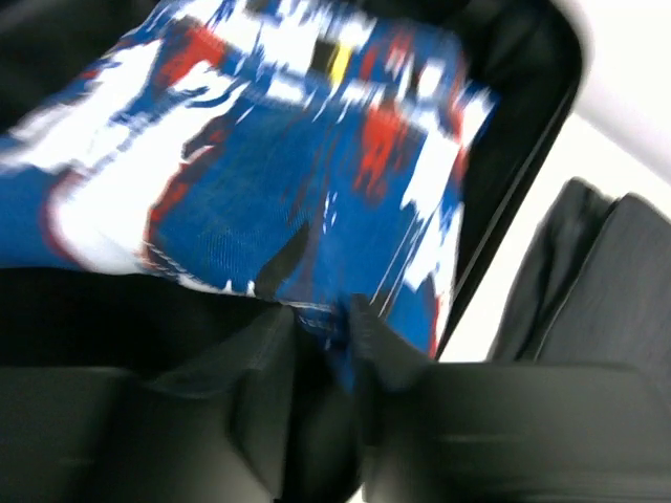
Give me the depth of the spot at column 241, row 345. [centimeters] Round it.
roughly 9 cm

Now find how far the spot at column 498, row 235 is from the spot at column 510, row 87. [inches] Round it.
roughly 6 in

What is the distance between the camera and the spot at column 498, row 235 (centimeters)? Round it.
roughly 25 cm

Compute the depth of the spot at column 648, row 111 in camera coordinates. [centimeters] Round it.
roughly 42 cm

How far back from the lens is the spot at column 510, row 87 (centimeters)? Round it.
roughly 32 cm

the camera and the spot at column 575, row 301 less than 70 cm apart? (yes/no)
yes

